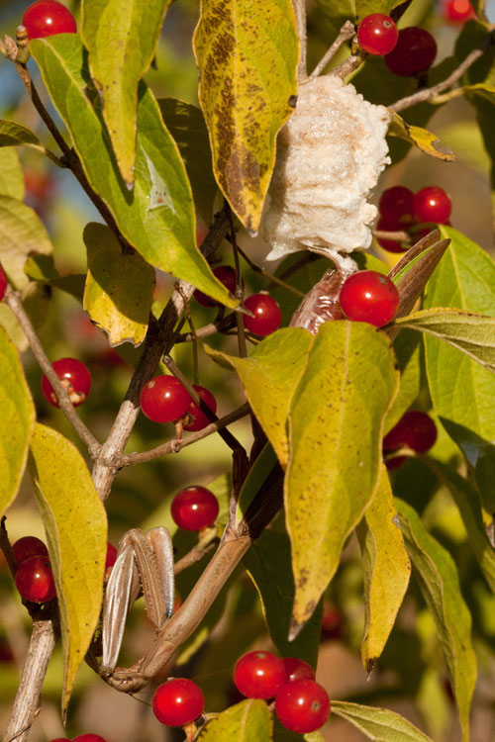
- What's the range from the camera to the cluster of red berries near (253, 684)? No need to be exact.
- 17 cm
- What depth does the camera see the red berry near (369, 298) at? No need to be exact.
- 16 cm
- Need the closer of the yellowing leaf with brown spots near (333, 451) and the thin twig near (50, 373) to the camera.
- the yellowing leaf with brown spots
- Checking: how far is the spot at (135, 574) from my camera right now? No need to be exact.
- 17 cm
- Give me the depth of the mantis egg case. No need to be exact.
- 17 cm
